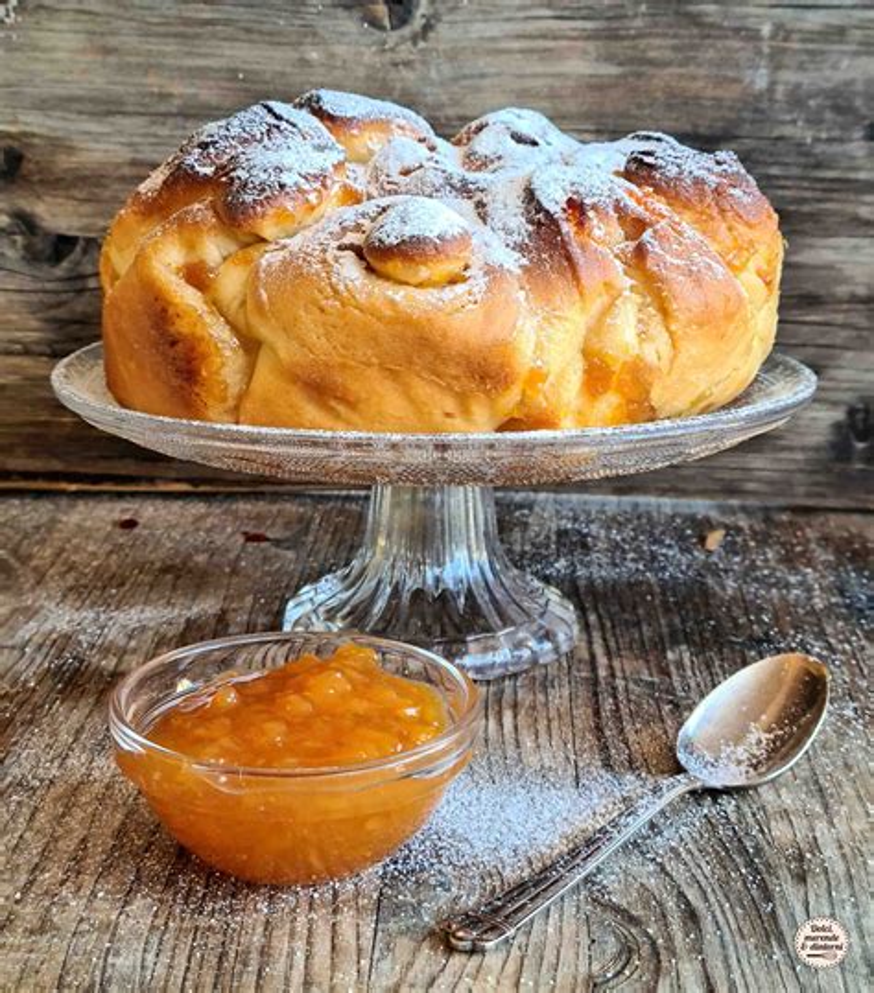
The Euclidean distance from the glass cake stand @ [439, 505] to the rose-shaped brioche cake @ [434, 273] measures 14.9 cm.
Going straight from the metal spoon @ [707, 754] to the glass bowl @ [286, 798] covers 15.9 cm.
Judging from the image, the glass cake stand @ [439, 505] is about 26.3 cm long.
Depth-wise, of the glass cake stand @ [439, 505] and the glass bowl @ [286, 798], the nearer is the glass bowl.
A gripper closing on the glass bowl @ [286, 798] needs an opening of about 9.5 cm.
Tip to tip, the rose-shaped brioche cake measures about 22.2 cm.
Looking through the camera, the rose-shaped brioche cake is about 66.4 cm away.
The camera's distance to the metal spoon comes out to 68.0 cm.
